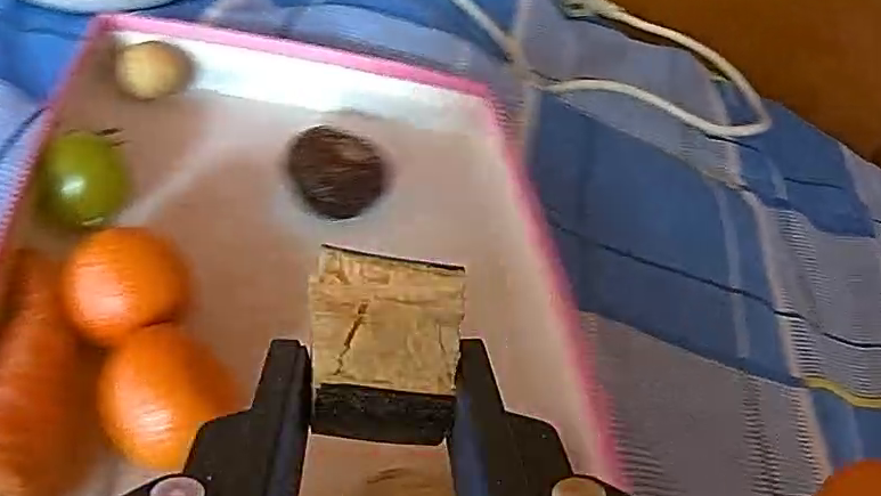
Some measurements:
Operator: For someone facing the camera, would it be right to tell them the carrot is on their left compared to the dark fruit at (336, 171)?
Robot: No
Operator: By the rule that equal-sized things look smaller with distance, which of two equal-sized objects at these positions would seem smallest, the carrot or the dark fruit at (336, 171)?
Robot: The dark fruit
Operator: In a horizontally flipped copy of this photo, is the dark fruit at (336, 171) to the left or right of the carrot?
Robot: Left
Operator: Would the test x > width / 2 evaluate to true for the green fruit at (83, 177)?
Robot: No
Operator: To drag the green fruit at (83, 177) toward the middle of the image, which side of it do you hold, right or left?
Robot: Right
